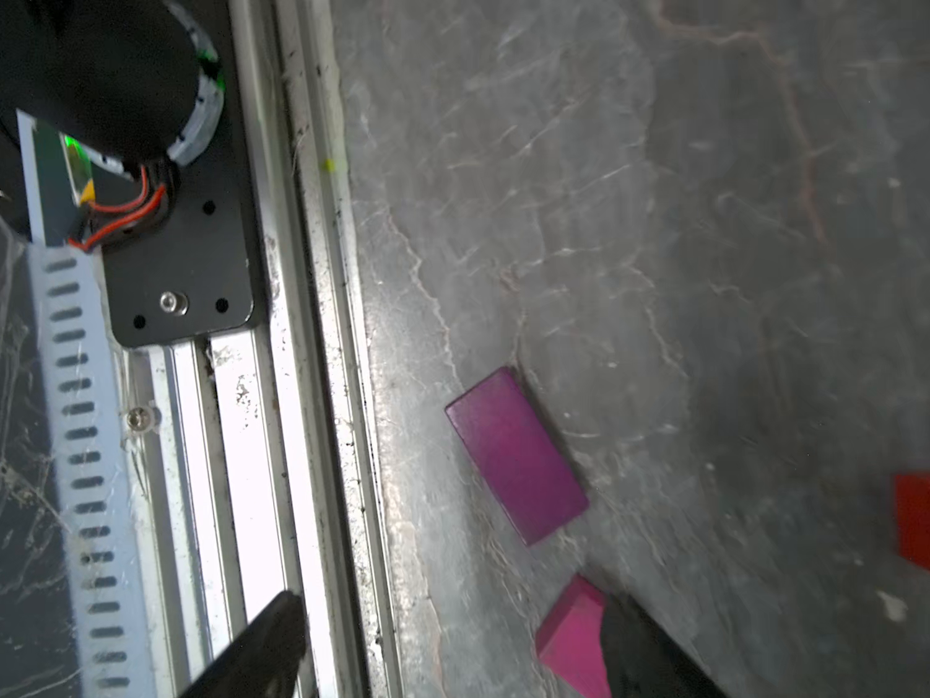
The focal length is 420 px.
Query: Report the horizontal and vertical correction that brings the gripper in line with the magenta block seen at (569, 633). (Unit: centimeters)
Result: 3.9 centimeters right and 6.3 centimeters down
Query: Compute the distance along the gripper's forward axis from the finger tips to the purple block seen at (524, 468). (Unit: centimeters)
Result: 6.5 centimeters
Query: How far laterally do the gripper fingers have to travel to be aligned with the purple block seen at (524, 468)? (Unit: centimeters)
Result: 2.2 centimeters right
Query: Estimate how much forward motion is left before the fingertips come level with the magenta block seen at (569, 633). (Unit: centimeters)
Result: 3.7 centimeters
